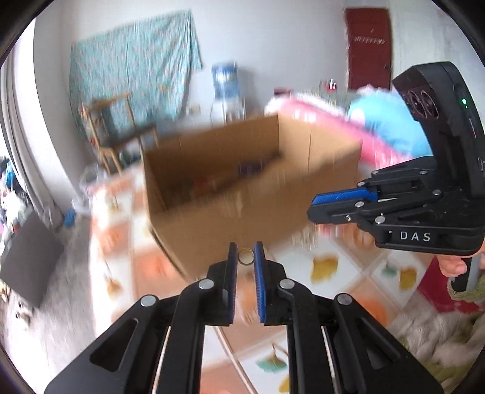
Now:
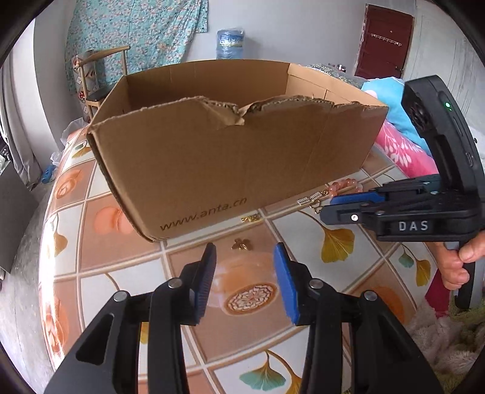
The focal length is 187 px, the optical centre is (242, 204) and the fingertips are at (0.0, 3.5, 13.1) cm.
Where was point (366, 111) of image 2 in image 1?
[336, 163]
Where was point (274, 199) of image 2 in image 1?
[272, 240]
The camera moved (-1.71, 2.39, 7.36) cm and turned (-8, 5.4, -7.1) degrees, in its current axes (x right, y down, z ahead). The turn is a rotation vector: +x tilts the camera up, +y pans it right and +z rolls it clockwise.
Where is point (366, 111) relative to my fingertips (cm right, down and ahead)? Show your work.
Same point in image 1: (336, 163)
Lens distortion: too large to triangulate
Depth by eye ≈ 13.6 cm
Right of the camera ≈ 12.1 cm
Down from the camera ≈ -9.1 cm
Offset = (right, down, depth) − fingertips = (12.1, -9.1, 13.6) − (0.0, 3.5, 13.1) = (12.1, -12.6, 0.5) cm
Between the fingers? no
